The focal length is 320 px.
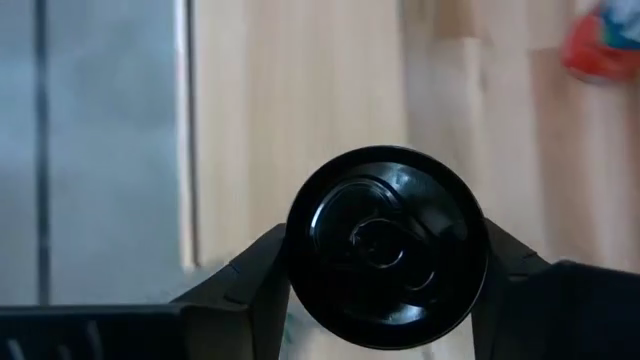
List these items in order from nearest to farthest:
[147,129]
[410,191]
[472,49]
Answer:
[410,191], [472,49], [147,129]

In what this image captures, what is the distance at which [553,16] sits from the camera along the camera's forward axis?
0.294 m

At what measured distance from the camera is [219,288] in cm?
6.3

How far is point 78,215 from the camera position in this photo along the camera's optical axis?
1.377 metres

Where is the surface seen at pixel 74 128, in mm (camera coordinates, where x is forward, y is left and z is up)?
(1409, 1089, 238)

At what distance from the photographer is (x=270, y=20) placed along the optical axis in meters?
0.299

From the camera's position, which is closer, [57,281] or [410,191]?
[410,191]

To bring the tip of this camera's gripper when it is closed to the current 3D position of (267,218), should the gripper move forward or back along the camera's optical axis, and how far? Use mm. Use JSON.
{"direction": "forward", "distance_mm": 181}

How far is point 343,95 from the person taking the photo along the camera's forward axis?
283 mm

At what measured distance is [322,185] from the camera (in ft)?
0.305

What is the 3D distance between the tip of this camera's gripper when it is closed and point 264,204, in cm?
19.2

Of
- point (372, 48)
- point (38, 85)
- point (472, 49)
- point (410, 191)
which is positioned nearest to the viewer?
point (410, 191)

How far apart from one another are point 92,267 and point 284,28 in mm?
1490

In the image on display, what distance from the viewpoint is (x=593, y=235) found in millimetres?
280

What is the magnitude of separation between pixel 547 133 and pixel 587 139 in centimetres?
3.2

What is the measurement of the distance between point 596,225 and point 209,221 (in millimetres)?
345

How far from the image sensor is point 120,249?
132.5cm

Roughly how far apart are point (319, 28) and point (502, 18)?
0.174 metres

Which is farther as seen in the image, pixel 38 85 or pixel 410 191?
pixel 38 85

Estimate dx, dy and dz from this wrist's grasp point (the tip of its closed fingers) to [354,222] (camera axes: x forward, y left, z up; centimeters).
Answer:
(-2.1, 0.1, 0.8)

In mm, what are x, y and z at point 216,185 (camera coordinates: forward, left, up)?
(301, 98, -3)

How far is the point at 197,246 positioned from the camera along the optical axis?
306mm

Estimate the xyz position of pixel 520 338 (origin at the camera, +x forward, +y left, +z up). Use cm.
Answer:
(5.1, -3.2, -2.5)

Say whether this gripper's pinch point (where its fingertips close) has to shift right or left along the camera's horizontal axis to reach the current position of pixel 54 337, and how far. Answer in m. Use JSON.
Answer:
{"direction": "left", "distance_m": 0.040}

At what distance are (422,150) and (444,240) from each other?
9.49 inches

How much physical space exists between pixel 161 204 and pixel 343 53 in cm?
123.0
